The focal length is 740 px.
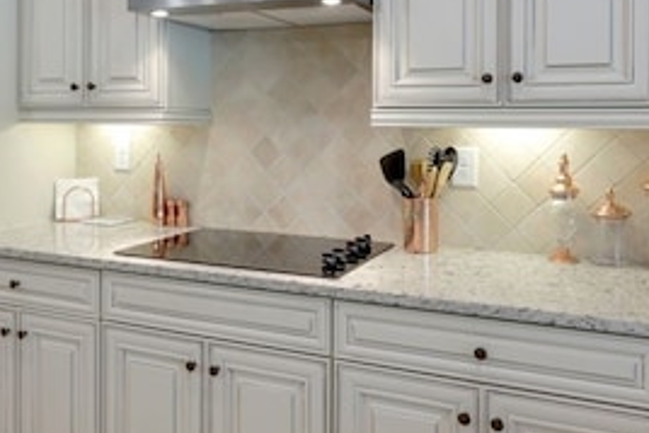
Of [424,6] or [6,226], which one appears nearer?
[424,6]

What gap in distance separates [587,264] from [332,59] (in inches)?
42.3

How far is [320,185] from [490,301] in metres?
0.99

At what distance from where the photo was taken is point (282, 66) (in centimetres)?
267

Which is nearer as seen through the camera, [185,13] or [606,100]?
[606,100]

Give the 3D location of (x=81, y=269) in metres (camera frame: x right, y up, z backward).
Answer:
(-0.76, -0.16, -2.34)

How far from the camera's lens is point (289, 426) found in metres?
2.08

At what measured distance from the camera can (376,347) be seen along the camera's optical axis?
1.95m

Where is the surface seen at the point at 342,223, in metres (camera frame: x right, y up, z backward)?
(0.06, -0.02, -2.64)

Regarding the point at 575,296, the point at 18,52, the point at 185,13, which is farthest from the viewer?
the point at 18,52

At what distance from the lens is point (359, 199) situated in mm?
2604

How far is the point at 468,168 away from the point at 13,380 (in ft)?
5.42

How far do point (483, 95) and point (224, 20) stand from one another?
97cm

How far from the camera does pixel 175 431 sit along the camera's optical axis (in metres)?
2.24

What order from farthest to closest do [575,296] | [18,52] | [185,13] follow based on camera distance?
[18,52], [185,13], [575,296]

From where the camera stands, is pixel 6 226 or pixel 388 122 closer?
pixel 388 122

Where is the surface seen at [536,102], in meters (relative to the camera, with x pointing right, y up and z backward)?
(0.57, 0.31, -2.00)

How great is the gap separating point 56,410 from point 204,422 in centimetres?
57

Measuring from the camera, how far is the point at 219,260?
227cm

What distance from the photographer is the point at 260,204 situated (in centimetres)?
277

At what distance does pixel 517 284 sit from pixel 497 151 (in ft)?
1.79

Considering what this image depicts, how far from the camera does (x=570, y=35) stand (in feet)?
6.38

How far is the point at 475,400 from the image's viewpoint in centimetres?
185
